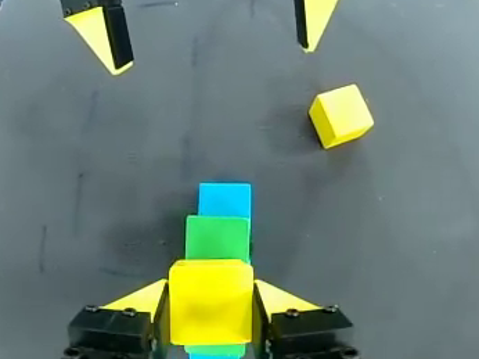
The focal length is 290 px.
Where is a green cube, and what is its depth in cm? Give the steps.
Position in the image: (213, 237)
Opposite edges: (185, 237), (249, 240)
Size in pixels = √((249 - 185)² + (240 - 237)²) = 64 px
Actual size ≈ 3.0 cm
Distance from the camera = focal length × actual size / size in pixels = 290 × 3.0 / 64 = 13.6 cm
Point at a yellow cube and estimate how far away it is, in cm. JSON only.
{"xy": [339, 111], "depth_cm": 16.8}
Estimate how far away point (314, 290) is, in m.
0.18
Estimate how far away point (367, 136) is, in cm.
19.2
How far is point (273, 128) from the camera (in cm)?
20.2
